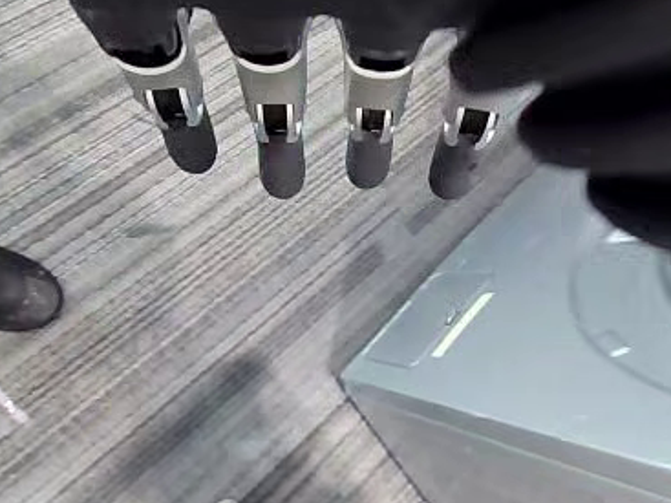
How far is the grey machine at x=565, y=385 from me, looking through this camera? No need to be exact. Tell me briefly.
Looks like 378 mm.
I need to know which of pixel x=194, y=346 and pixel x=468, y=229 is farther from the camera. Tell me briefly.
Pixel x=468, y=229, by depth.
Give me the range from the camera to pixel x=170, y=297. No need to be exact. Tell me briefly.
It's about 551 mm away.
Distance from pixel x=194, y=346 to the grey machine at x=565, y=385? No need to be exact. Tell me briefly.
It comes to 355 mm.
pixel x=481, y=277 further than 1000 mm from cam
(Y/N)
N
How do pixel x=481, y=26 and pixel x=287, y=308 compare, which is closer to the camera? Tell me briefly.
Closer: pixel x=481, y=26
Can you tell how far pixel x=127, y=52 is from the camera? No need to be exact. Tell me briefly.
Approximately 114 mm.
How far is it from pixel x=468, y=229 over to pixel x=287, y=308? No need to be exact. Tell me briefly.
Around 278 mm.
